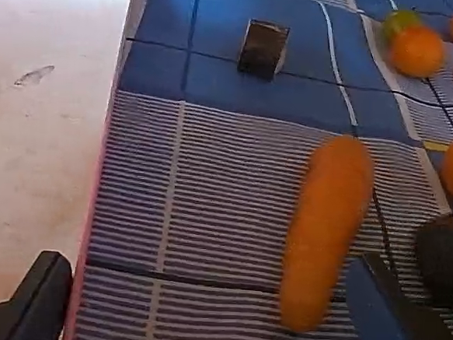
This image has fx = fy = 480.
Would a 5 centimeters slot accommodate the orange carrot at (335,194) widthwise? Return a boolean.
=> True
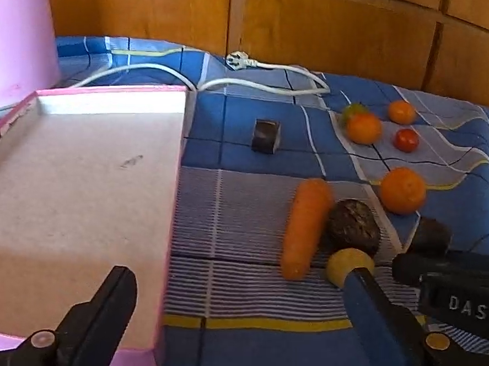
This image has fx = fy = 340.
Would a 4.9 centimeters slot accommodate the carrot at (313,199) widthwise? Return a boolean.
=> True
